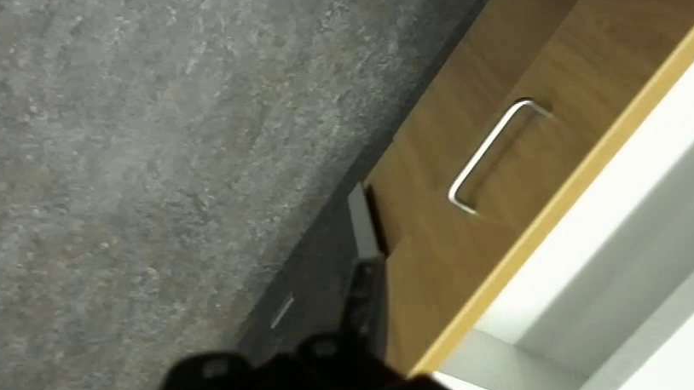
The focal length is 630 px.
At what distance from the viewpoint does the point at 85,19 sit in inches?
46.45

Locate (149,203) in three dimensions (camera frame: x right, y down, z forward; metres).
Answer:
(-0.405, 0.017, 1.366)

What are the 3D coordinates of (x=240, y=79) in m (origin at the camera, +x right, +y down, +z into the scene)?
(-0.204, -0.224, 1.255)

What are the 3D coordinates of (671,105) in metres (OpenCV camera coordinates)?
(0.296, -0.083, 0.541)

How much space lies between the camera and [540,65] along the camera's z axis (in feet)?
1.706

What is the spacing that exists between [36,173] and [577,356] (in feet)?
3.597

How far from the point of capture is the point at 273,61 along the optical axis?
4.079ft

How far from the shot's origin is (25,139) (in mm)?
1278

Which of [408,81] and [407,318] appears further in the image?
[408,81]

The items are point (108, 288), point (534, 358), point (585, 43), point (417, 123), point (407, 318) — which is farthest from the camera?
point (108, 288)

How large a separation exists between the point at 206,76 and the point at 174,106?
3.52 inches

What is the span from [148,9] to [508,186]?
906 mm

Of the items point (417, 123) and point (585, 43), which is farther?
point (417, 123)

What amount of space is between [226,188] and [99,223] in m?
0.268

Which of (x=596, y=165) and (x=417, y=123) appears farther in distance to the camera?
(x=417, y=123)

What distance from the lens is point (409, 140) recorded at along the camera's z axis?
1143mm

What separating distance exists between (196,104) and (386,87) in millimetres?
375

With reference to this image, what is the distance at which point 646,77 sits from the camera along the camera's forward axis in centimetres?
39.7

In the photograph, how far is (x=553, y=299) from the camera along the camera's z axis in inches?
25.08

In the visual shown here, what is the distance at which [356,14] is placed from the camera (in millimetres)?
1210

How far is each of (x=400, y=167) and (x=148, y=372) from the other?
2.863 feet

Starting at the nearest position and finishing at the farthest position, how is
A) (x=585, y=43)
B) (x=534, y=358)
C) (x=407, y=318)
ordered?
(x=585, y=43) → (x=407, y=318) → (x=534, y=358)

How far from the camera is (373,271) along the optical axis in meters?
0.150
